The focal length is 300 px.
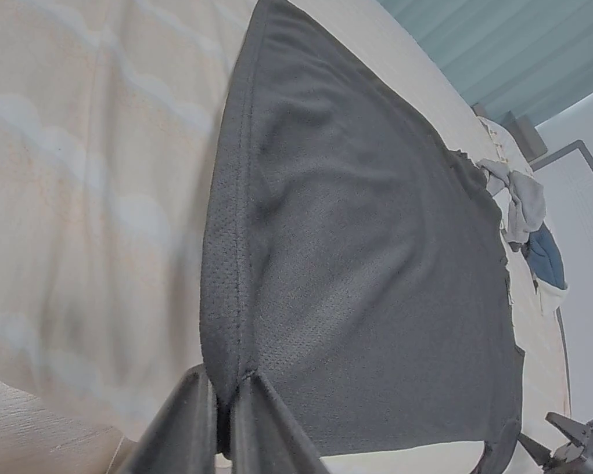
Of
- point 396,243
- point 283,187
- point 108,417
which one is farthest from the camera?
point 396,243

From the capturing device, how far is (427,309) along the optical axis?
0.855 feet

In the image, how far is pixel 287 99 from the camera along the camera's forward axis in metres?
0.217

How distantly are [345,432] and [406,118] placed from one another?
0.391 m

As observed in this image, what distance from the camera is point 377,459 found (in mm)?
180

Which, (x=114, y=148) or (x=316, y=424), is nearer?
(x=114, y=148)

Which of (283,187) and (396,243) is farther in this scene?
(396,243)

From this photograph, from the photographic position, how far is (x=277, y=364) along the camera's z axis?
0.141 meters

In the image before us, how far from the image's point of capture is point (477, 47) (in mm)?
1352

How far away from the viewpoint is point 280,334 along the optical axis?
0.484 feet

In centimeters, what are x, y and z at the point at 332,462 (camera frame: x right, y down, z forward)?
(2.7, 13.2, 15.7)

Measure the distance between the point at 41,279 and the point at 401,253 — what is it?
9.68 inches

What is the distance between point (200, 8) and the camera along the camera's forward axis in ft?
0.658

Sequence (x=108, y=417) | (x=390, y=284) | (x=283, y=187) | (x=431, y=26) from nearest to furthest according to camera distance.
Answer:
(x=108, y=417), (x=283, y=187), (x=390, y=284), (x=431, y=26)

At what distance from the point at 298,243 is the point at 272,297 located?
3.9 centimetres

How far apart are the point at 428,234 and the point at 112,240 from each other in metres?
0.291

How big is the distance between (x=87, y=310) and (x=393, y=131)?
0.357 m

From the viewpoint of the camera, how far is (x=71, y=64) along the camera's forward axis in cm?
11.1

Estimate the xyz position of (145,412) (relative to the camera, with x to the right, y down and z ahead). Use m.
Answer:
(-0.058, 0.075, 0.104)

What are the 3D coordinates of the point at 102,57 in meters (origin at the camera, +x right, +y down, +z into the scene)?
(-0.101, -0.099, 0.124)

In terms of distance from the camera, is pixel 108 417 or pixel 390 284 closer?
pixel 108 417

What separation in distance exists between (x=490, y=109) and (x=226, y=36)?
205.2 centimetres

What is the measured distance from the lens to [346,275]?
0.638 feet
